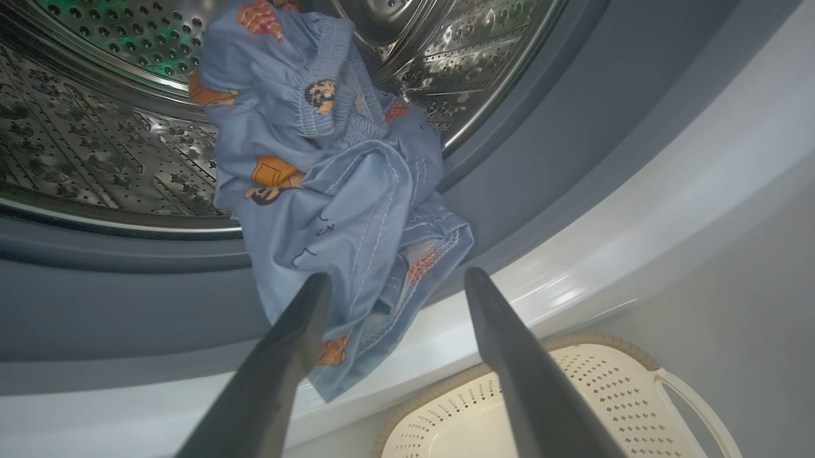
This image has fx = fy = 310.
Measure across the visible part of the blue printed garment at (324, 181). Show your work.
Physical span ≈ 12.3 cm
Endpoints: (239, 220), (435, 131)
Span in pixels = √((435 - 239)² + (220 - 131)²) = 215 px
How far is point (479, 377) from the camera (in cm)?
30.9
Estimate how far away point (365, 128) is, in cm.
16.9
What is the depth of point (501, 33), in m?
0.309
